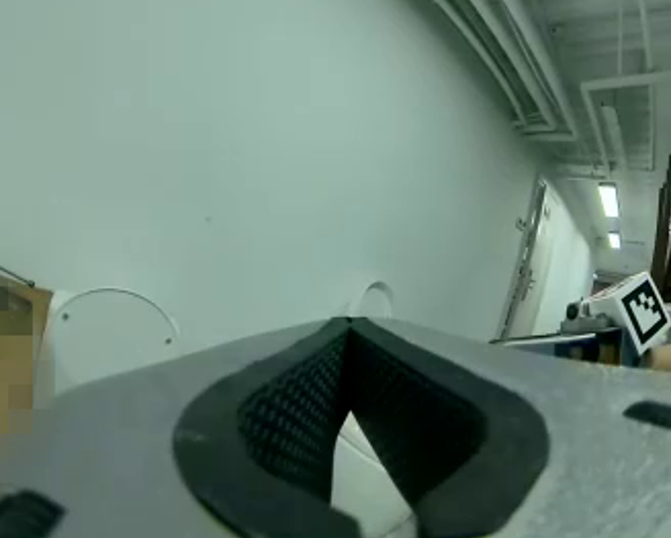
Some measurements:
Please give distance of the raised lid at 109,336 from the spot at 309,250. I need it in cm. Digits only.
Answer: 80
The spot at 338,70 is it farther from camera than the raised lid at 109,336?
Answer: Yes
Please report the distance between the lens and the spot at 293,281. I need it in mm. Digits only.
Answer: 1319
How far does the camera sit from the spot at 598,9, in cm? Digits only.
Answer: 104
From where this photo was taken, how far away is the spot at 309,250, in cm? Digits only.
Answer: 133
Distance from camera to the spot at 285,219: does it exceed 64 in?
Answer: No
